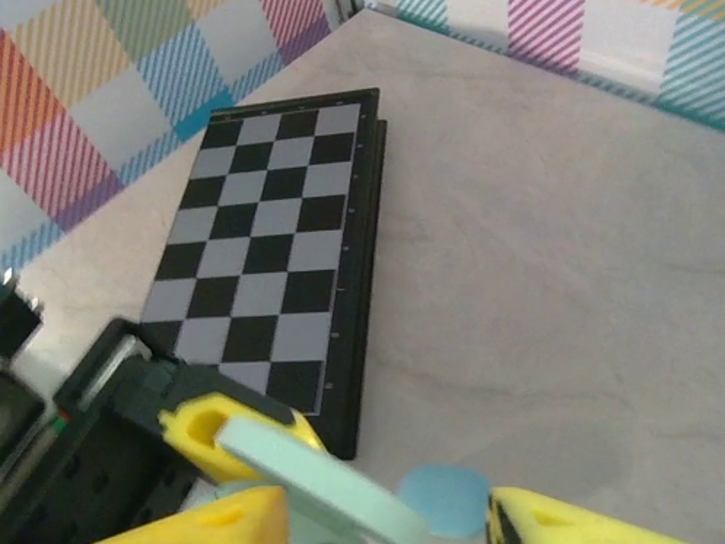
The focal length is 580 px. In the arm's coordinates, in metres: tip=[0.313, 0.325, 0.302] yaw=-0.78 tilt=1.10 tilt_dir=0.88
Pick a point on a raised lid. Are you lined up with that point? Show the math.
Raised lid: pixel (334, 486)
Spot straight below the gripper: below the image
Gap right in the image ~ -0.018 m
Gap up in the image ~ 0.016 m
Image right, in the arm's axes = (cos(yaw), sin(yaw)) = (cos(-0.78), sin(-0.78)) = (0.711, -0.703)
Image up, in the arm's axes = (-sin(yaw), cos(yaw)) = (0.703, 0.711)
Move = gap right * image right + gap up * image up = -0.018 * (0.711, -0.703) + 0.016 * (0.703, 0.711) = (-0.002, 0.024) m
Target = tip + move = (0.313, 0.325) + (-0.002, 0.024) = (0.311, 0.349) m
Distance to move = sqrt((-0.002)**2 + 0.024**2) = 0.024 m
Lined up (within 0.02 m)? 0.024 >= 0.02, so no
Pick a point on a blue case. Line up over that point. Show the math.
Blue case: pixel (445, 500)
Spot straight below the gripper: below the image
Gap right in the image ~ -0.008 m
Gap up in the image ~ 0.082 m
Image right, in the arm's axes = (cos(yaw), sin(yaw)) = (cos(-0.78), sin(-0.78)) = (0.711, -0.703)
Image up, in the arm's axes = (-sin(yaw), cos(yaw)) = (0.703, 0.711)
Move = gap right * image right + gap up * image up = -0.008 * (0.711, -0.703) + 0.082 * (0.703, 0.711) = (0.052, 0.064) m
Target = tip + move = (0.313, 0.325) + (0.052, 0.064) = (0.365, 0.389) m
Distance to move = sqrt(0.052**2 + 0.064**2) = 0.082 m
Lined up to begin with (within 0.02 m)? 0.082 >= 0.02, so no
